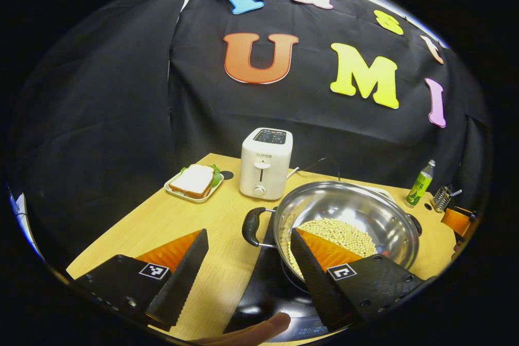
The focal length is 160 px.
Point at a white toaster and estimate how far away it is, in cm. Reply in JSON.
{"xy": [267, 142], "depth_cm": 39.0}
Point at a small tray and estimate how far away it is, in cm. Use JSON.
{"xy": [174, 192], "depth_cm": 37.5}
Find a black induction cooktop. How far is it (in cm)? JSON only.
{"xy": [267, 286], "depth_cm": 16.9}
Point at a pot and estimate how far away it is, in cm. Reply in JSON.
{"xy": [343, 201], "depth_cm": 29.2}
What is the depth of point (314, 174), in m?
0.579
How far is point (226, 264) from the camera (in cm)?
22.6
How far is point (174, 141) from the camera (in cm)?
73.7
